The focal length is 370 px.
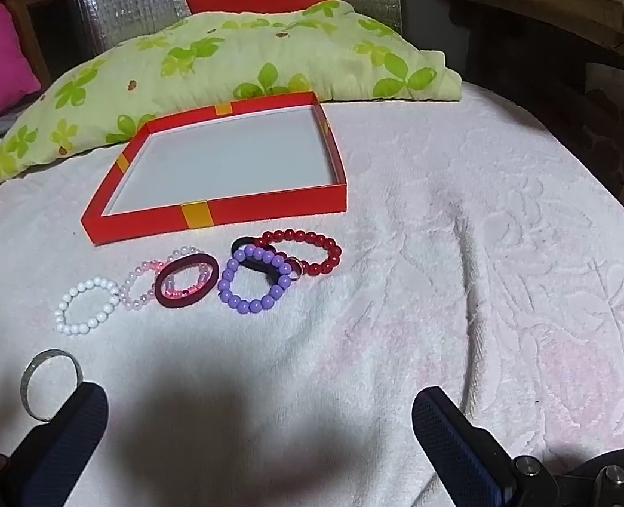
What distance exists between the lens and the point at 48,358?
0.24 meters

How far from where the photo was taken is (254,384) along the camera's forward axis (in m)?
0.22

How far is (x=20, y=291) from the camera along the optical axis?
0.30m

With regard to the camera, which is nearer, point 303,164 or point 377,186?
point 377,186

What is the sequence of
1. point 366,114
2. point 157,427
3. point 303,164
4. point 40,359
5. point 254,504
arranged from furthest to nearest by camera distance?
point 366,114 → point 303,164 → point 40,359 → point 157,427 → point 254,504

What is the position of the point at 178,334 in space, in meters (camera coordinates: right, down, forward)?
(-0.097, 0.060, 0.253)

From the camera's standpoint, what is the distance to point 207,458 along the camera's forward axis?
7.44 inches

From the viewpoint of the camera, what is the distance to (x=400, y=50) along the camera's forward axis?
54.0cm

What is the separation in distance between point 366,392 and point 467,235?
6.84 inches

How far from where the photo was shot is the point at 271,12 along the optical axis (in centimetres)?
85.9

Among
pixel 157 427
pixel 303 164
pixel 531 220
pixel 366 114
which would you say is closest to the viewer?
pixel 157 427

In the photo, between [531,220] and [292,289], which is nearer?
[292,289]

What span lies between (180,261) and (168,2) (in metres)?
1.02

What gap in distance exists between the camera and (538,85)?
0.81 metres

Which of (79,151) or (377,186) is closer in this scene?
(377,186)

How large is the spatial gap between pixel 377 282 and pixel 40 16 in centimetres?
121.7

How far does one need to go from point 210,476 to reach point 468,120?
56.2cm

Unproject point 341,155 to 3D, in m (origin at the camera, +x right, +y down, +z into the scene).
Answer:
(0.037, -0.116, 0.426)

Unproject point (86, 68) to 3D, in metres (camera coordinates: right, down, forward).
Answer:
(-0.421, -0.375, 0.550)

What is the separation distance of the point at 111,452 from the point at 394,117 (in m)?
0.53

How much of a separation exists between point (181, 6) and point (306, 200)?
3.217ft

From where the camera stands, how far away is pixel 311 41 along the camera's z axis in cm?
51.4

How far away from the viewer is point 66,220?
38.5cm
